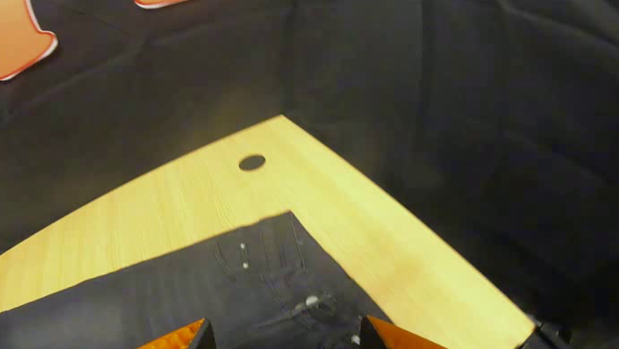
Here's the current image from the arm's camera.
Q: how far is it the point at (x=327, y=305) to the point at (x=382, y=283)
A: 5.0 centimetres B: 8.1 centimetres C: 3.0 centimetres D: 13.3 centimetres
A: B
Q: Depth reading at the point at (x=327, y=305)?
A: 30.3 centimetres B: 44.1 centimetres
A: A
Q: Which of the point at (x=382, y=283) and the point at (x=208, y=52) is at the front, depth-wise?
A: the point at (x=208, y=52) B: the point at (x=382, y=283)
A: B
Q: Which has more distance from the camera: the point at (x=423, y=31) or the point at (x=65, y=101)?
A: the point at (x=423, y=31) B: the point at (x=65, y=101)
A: A
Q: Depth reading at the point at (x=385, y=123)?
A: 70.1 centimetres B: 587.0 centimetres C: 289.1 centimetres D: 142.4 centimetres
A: A
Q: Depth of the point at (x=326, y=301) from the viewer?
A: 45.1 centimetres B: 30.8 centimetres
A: B
